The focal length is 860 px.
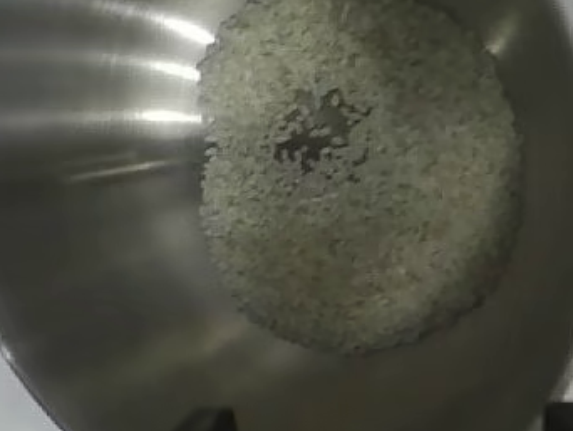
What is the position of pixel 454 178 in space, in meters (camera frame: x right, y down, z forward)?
(0.055, -0.012, 0.278)

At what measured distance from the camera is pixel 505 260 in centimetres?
27.0

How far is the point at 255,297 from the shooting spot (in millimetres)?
306

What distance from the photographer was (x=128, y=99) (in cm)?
29.5

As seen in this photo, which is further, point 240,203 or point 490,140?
point 240,203

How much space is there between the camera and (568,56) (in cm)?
18.1

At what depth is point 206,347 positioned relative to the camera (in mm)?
294

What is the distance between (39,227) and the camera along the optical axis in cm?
27.6

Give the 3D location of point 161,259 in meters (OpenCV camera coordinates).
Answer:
(-0.043, 0.015, 0.301)

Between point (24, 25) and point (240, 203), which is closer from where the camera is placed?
point (24, 25)

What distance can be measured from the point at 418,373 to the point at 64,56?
149 mm

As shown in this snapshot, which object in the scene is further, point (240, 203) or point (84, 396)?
point (240, 203)

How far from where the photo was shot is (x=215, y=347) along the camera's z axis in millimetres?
295

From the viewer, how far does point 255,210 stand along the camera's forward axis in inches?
12.24

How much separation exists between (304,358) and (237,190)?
0.213 feet

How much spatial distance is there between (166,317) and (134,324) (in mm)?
12

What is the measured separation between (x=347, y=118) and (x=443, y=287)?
0.219ft

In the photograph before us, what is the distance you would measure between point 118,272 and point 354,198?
0.270 feet

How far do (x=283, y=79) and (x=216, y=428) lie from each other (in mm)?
209

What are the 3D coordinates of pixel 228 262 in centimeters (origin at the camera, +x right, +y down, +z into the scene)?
(-2.0, 1.7, 30.9)

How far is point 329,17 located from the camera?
0.294 m
